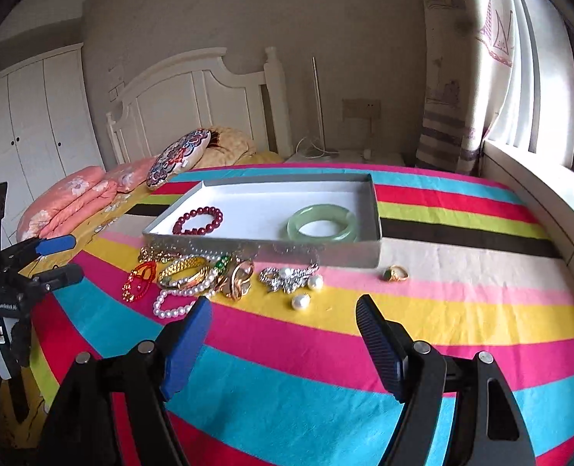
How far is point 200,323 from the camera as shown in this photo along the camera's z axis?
0.298 feet

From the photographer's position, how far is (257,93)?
101.4 centimetres

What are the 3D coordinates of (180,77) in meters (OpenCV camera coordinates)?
(-0.607, -0.904, 1.055)

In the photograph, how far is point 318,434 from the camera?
0.10 meters

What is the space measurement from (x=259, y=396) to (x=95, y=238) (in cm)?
45.2

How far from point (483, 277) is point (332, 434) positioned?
20.3 centimetres

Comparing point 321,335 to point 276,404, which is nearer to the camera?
point 276,404

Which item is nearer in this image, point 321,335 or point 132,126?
point 321,335

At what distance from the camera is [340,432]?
0.340 ft

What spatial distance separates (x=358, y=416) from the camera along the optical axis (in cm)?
11.1

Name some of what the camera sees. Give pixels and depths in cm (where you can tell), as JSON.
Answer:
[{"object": "striped cloth", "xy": [321, 389], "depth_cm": 13.1}, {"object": "white box", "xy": [267, 210], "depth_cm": 33.7}, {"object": "smooth green bangle", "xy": [321, 222]}]

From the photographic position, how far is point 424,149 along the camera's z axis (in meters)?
0.68

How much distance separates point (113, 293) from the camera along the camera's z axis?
229 millimetres

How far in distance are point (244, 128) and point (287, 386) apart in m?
1.22

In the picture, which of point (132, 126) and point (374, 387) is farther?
point (132, 126)

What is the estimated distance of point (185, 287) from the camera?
21.8 cm

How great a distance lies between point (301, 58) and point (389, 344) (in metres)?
1.18

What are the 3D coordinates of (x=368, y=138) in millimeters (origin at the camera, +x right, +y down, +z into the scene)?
(384, -442, 1008)
